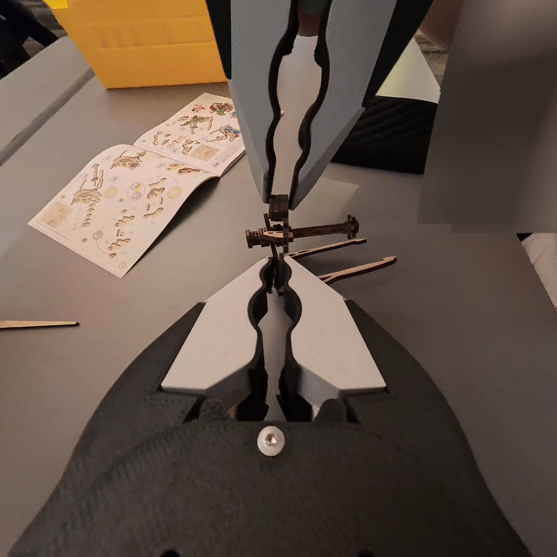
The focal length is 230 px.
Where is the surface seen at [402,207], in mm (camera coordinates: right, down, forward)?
(124, -71, 235)

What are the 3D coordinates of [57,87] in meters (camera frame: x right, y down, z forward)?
(-0.380, -0.328, 0.401)

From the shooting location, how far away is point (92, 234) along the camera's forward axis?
0.231 meters

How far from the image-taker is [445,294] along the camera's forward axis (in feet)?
0.615

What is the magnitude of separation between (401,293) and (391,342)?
128 millimetres

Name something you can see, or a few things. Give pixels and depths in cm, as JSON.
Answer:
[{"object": "grey table", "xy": [105, 301], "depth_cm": 19.7}, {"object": "yellow box", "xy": [145, 39], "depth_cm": 33.3}, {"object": "loose wooden stick", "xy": [36, 323], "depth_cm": 18.4}, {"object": "small wooden model", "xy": [272, 236], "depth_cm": 14.7}, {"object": "open instruction booklet", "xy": [136, 186], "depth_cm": 25.0}]

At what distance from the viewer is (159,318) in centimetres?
18.7

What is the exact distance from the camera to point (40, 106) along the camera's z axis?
370 millimetres

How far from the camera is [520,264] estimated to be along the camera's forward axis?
0.647 ft

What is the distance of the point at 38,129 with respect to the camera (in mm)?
338

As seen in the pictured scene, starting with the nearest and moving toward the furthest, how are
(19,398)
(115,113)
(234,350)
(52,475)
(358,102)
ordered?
1. (234,350)
2. (358,102)
3. (52,475)
4. (19,398)
5. (115,113)

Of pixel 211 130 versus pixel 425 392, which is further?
pixel 211 130

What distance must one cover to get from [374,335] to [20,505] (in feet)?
0.718

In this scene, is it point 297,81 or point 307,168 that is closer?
point 307,168

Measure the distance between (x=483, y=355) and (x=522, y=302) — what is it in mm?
61

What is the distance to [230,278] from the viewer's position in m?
0.203

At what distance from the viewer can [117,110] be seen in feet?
1.166

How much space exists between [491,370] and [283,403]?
5.62 inches
